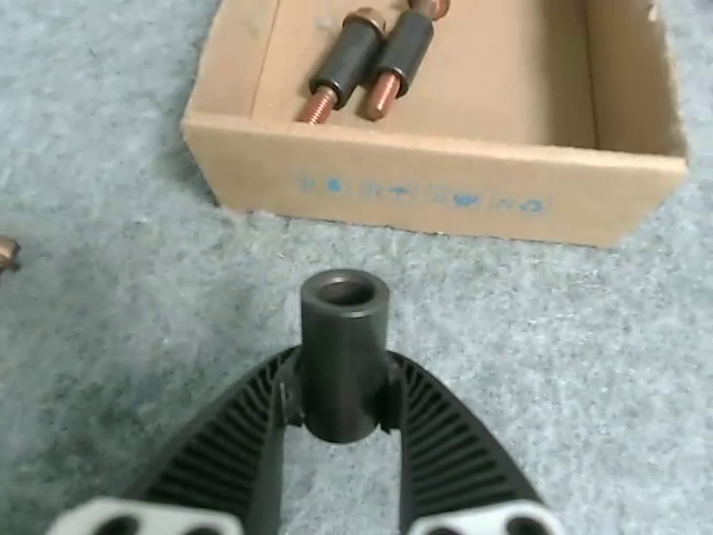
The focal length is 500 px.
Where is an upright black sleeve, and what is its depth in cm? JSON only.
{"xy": [342, 333], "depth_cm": 10.3}
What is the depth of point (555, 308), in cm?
17.9
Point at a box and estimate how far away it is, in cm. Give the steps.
Location: (436, 185)
Opposite edges: (182, 123), (681, 123)
Span in the image = 681 - 182 = 499 px
Physical span ≈ 15.2 cm
Distance from the camera = focal length × physical span / span in the image = 500 × 15.2 / 499 = 15.2 cm
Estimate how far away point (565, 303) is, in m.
0.18
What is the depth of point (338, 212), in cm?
18.6
